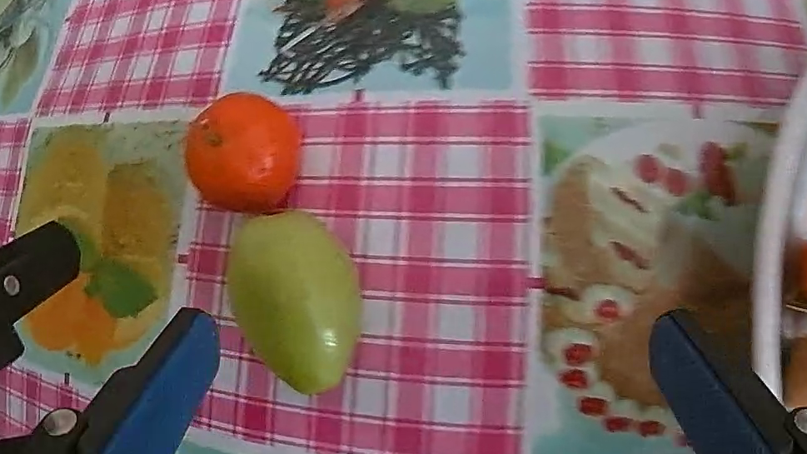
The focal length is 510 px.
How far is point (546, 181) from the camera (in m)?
0.162
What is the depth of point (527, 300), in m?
0.151
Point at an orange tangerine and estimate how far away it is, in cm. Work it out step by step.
Pixel: (243, 147)
Edge pixels: (237, 212), (248, 93)
Size in the image = sqrt((248 - 237)^2 + (212 - 93)^2) = 120 px
Physical size ≈ 3.8 cm
Distance = focal length * physical size / size in the image = 510 * 3.8 / 120 = 16.1 cm
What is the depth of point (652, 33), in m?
0.173
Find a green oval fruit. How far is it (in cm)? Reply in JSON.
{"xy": [295, 299], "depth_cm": 12.8}
